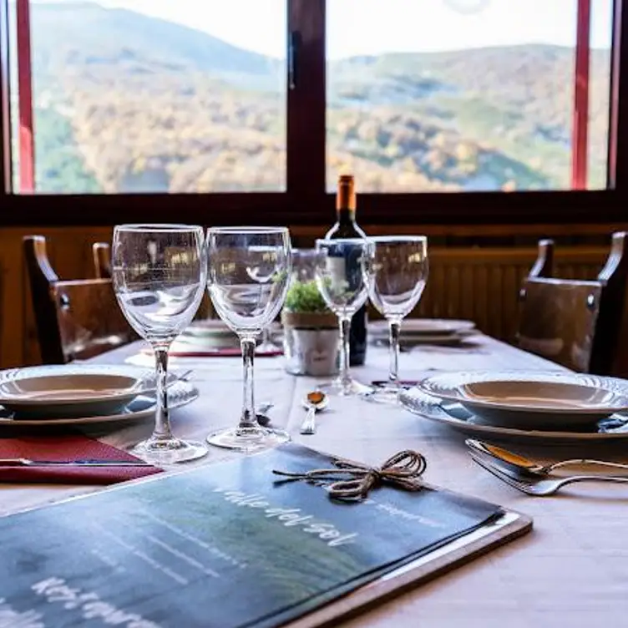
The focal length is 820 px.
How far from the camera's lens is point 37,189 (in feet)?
8.86

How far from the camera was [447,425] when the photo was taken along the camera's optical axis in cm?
77

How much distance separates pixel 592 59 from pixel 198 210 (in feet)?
4.40

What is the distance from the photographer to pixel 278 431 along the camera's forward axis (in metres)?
0.76

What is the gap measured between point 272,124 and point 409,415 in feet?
6.38

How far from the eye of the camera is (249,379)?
74 cm

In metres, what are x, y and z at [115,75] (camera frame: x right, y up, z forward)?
(-0.65, 0.79, 2.72)

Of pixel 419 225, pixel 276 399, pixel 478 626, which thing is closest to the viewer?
pixel 478 626

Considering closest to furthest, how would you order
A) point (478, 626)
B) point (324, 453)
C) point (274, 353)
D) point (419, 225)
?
point (478, 626) → point (324, 453) → point (274, 353) → point (419, 225)

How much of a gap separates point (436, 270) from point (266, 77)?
2.73 feet

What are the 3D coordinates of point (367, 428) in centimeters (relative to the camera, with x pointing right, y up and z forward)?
(5, -11, 79)

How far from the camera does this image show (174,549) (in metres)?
0.43

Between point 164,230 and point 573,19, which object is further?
point 573,19

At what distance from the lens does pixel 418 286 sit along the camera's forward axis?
3.49ft

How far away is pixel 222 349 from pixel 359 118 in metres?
1.45

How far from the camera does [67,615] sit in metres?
0.36

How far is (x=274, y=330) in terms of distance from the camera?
5.45 feet

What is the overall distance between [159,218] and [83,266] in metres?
0.28

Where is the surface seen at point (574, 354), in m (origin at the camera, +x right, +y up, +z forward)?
(0.51, -0.08, 1.59)

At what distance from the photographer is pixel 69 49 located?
8.95 feet

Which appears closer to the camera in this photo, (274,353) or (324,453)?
(324,453)

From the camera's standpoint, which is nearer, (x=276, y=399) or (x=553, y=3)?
(x=276, y=399)

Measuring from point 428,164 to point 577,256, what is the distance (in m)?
0.55
